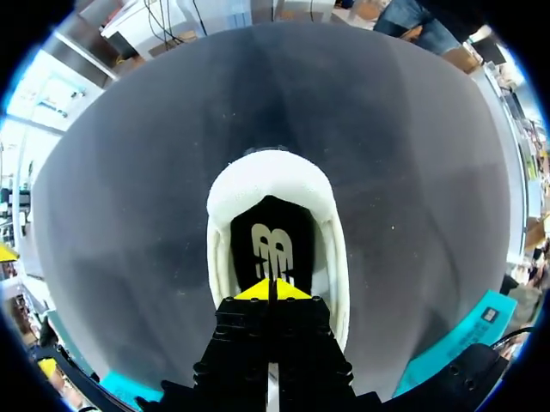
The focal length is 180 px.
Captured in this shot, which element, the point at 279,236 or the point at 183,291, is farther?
the point at 183,291

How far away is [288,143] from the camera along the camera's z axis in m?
0.17

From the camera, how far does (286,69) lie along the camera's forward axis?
17.1 centimetres

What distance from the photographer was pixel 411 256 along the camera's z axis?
0.18 meters

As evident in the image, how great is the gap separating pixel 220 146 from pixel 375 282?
23.1 cm

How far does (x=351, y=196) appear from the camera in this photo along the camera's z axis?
17.6 centimetres

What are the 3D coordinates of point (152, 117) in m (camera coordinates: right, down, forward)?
(-0.155, -0.119, 0.171)

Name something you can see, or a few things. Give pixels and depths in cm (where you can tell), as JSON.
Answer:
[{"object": "white collar", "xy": [275, 172]}, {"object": "black insole", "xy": [273, 245], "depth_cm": 12.8}]

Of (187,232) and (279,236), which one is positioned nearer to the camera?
(279,236)

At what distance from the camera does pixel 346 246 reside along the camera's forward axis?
0.18 meters

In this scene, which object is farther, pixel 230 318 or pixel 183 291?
pixel 183 291

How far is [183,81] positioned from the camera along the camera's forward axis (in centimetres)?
17.0

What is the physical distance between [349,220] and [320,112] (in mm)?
120

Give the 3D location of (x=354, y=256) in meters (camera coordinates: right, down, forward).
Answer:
(0.087, 0.050, 0.178)

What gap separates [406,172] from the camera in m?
0.17

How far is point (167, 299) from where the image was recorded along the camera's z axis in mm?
179

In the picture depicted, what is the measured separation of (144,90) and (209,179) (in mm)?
188

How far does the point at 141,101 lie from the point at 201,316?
29.8 cm
